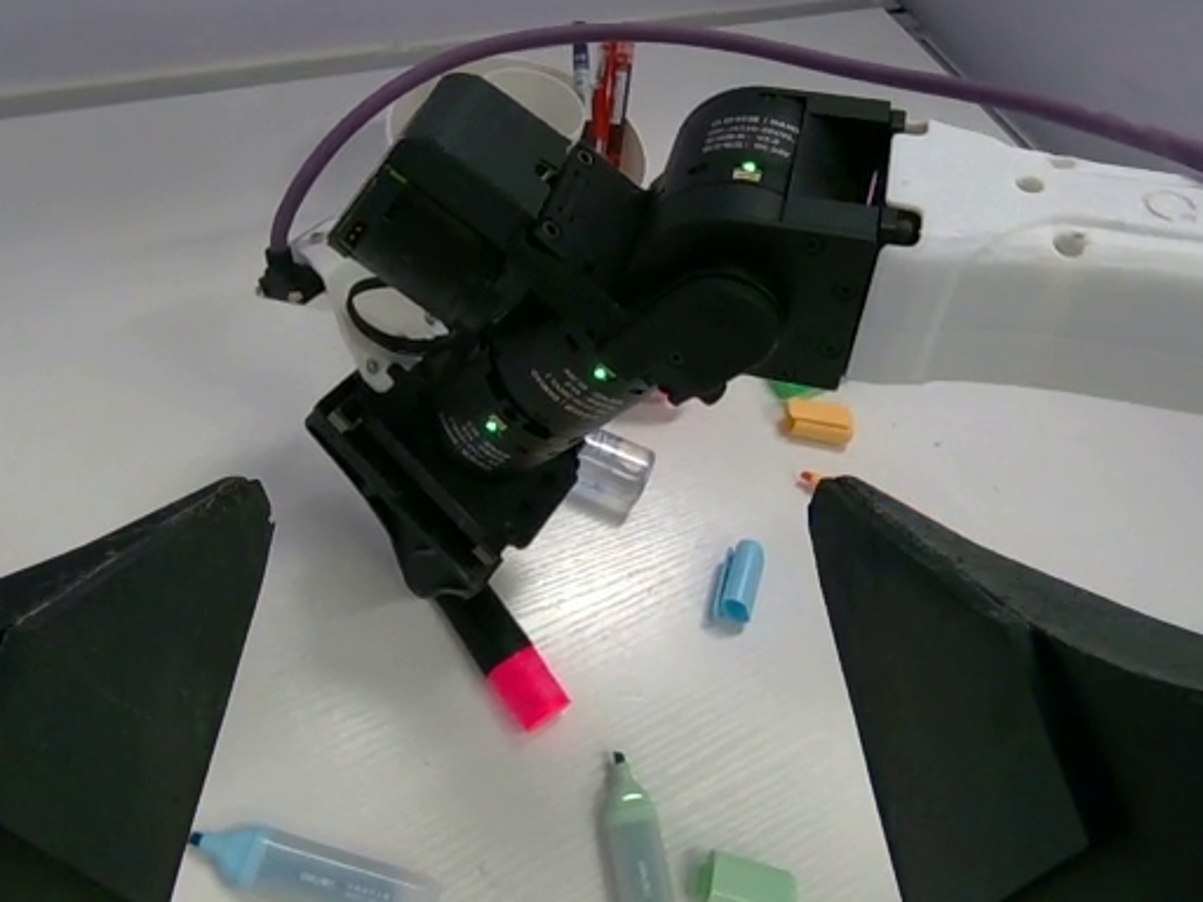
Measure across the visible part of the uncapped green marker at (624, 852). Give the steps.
True span ≈ 2.9 cm
Edge pixels: (599, 858), (663, 844)
Span in the image = √((663 − 599)² + (858 − 844)²) = 66 px
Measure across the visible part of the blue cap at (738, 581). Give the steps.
True span ≈ 4.3 cm
Edge pixels: (729, 620), (749, 540)
Span in the image = √((749 − 729)² + (620 − 540)²) = 82 px
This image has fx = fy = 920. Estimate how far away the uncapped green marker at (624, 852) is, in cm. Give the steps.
Distance = focal length × true span ÷ span in the image = 920 × 2.9 ÷ 66 = 40.4 cm
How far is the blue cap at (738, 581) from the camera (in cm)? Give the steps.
Distance = focal length × true span ÷ span in the image = 920 × 4.3 ÷ 82 = 48.2 cm
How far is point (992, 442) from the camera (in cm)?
59.3
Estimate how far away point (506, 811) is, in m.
0.400
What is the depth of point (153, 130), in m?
0.578
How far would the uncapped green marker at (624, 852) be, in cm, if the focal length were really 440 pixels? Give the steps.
Distance = focal length × true span ÷ span in the image = 440 × 2.9 ÷ 66 = 19.3 cm
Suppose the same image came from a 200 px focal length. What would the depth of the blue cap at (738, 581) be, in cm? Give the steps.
Distance = focal length × true span ÷ span in the image = 200 × 4.3 ÷ 82 = 10.5 cm
